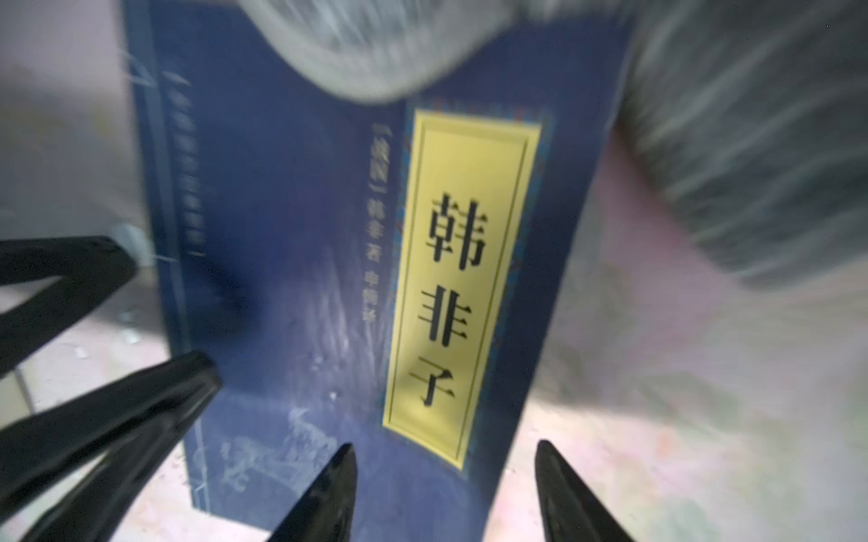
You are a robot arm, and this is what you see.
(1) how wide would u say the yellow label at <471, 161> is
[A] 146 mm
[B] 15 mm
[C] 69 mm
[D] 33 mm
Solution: D
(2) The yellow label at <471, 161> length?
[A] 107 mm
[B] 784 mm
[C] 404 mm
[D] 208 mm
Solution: A
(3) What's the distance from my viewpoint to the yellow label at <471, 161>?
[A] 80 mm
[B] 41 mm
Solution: A
